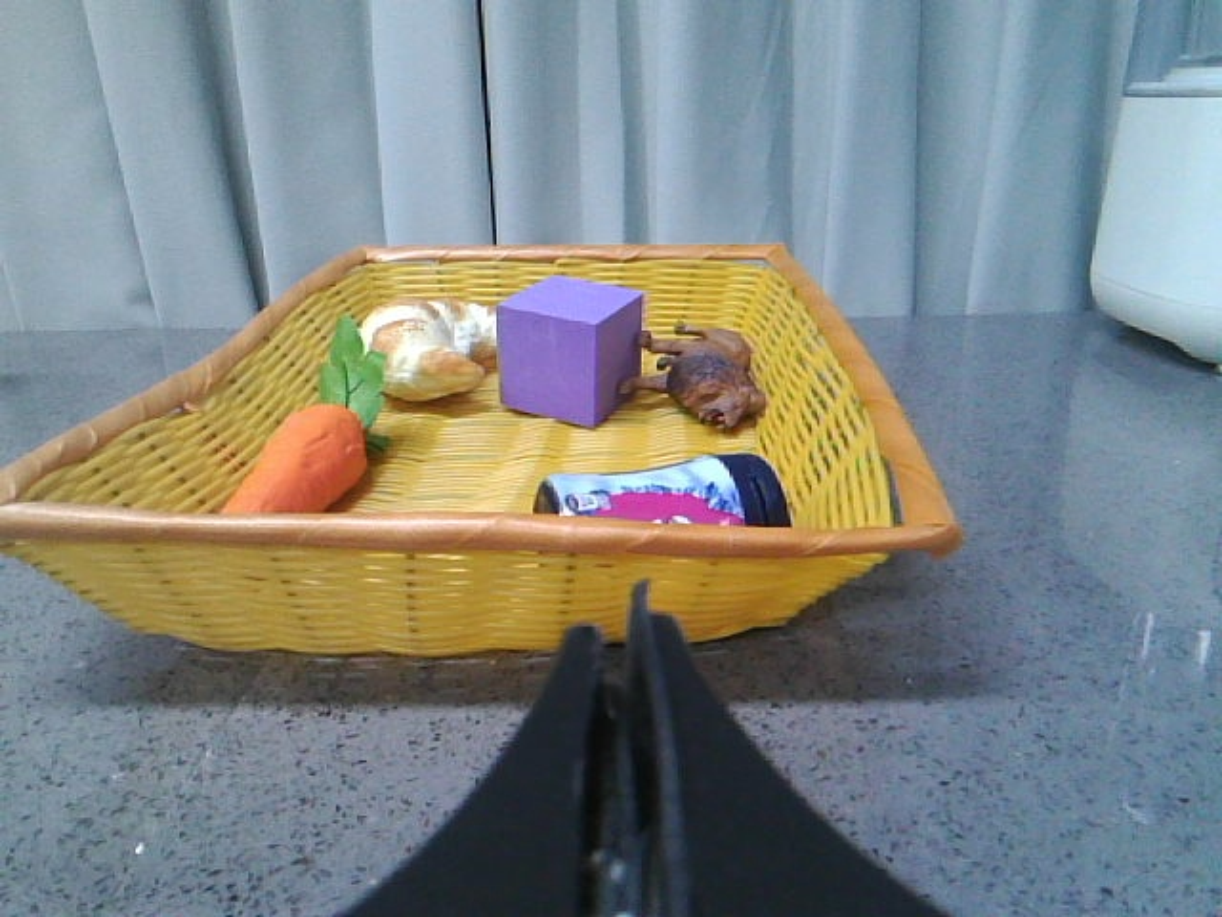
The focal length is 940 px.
Operator: Answer farther or closer: relative to the camera, which way must the dark can located at [732, 488] move to reach the purple block located at [566, 333]?
Robot: Farther
Operator: Answer farther or closer: relative to the camera, which way must the dark can located at [732, 488] move to reach the white appliance located at [1156, 266]?
Robot: Farther
Operator: The white appliance located at [1156, 266] is the goal; which way does the toy carrot located at [316, 457] move relative to the camera: farther or closer?
Robot: Farther
